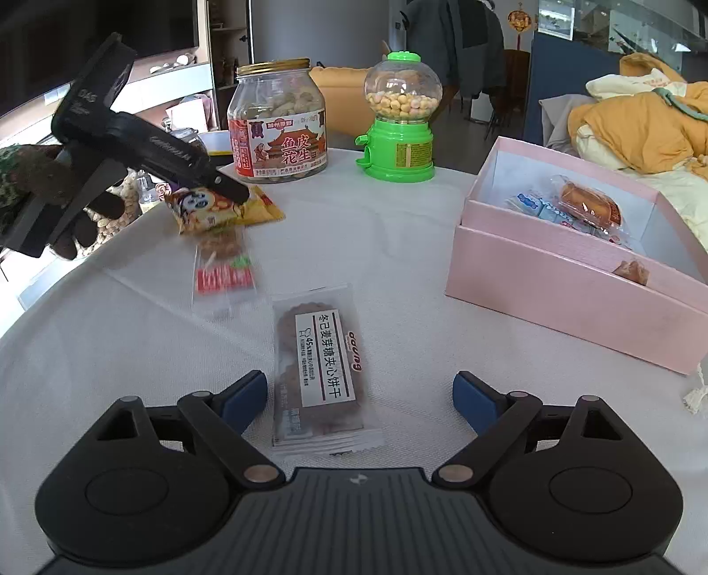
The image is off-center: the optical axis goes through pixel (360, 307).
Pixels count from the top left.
Q1. What is the 3D position of the peanut jar relative to the camera, given as x, y, z in centimeters with axes x right, y down, z forward?
A1. (-8.4, -18.4, 30.5)

Q2. Along the camera axes (x right, y down, z forward), how far is the biscuit packet from the camera in each direction? Give signed values in centimeters.
A2. (-1.9, 3.5, 16.4)

Q3. Where in 3D space is the green candy dispenser, relative to the camera? Use the camera axes x right, y down, z forward and give the answer in centimeters.
A3. (4.6, -19.2, 31.5)

